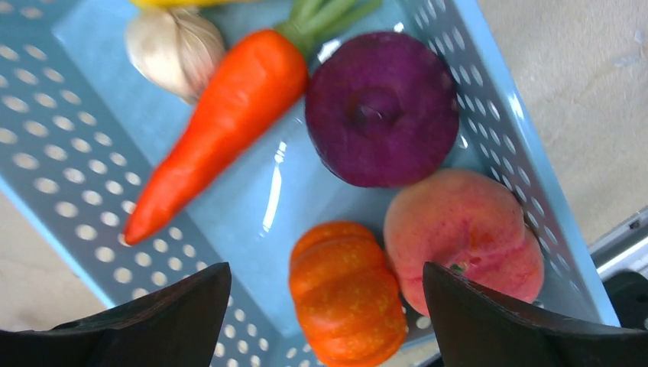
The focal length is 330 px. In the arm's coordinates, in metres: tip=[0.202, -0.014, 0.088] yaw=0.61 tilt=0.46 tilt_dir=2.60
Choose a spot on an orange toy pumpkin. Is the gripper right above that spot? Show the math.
Orange toy pumpkin: pixel (343, 282)
Going straight down, the gripper lands at: (334, 243)
Gap right in the picture ≈ 0.007 m
Gap up in the picture ≈ -0.013 m
Picture right, in the arm's axes = (cos(yaw), sin(yaw)) = (cos(0.61), sin(0.61)) = (0.820, 0.573)
Picture up, in the arm's axes = (-sin(yaw), cos(yaw)) = (-0.573, 0.820)
Move = gap right × picture right + gap up × picture up = 0.007 × (0.820, 0.573) + (-0.013) × (-0.573, 0.820) = (0.013, -0.007) m
Target = tip + move = (0.202, -0.014) + (0.013, -0.007) = (0.215, -0.021) m
Distance to move = √(0.013² + (-0.007)²) = 0.015 m
Lined up (within 0.02 m)? 0.015 < 0.02, so yes
